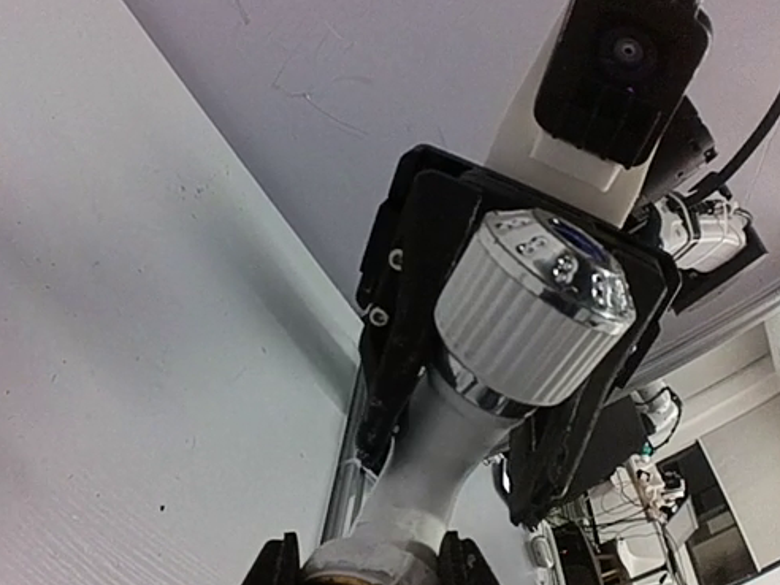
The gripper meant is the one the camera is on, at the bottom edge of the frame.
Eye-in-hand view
Based on this wrist cam shot, is the knob left of where the TCP is now?
no
How far forward of the tool tip is the knob, along the tool axis?
roughly 1.9 cm
